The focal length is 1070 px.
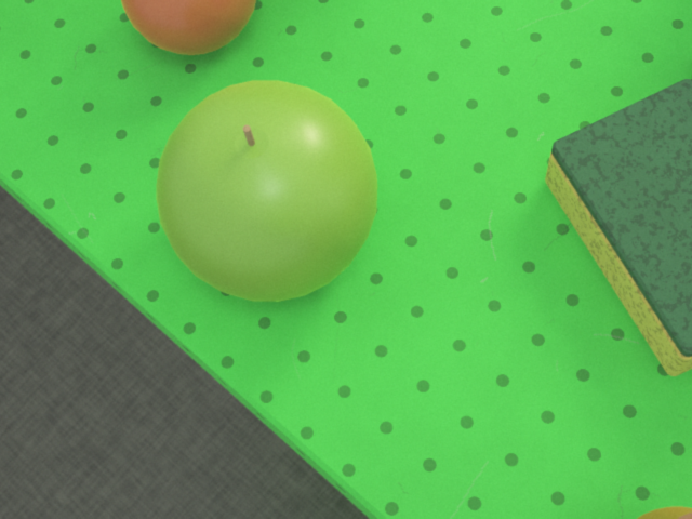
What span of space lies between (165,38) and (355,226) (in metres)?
0.121

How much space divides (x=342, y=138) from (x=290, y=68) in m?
0.097

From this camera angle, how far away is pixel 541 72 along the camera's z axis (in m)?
0.445

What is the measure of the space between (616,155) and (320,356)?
132 millimetres

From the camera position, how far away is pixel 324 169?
36.0 cm

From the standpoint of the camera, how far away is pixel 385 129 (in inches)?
17.35

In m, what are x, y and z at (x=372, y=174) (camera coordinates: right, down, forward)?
(0.009, -0.030, 0.382)

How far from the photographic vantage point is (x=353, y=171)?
36.8 cm

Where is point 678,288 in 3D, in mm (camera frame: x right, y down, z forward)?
(115, 10, 373)

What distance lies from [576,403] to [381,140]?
13.1cm

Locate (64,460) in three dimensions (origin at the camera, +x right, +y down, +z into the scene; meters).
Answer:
(-0.337, 0.240, 1.282)

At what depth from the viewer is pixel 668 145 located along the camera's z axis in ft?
1.292

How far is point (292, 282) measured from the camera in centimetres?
37.2

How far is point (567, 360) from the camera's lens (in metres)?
0.399

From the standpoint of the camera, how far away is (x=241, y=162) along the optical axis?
0.356 m

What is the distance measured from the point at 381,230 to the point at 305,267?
0.064 meters

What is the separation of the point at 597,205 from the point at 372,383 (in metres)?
0.104

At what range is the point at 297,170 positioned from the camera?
0.356 m
